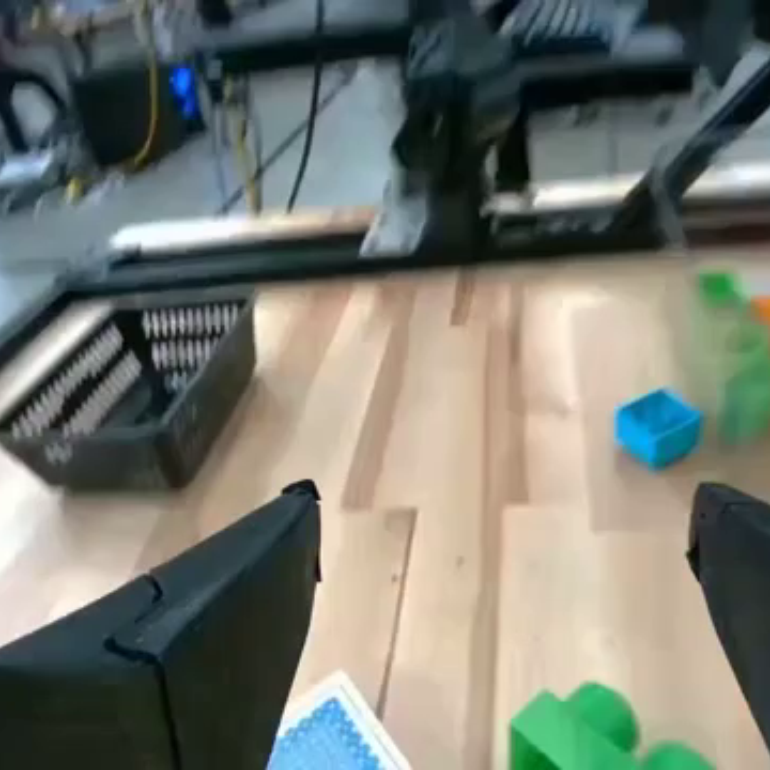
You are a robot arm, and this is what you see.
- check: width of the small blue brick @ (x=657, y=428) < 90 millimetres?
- yes
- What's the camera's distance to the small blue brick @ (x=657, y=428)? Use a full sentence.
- The camera is separated from the small blue brick @ (x=657, y=428) by 14.0 inches.
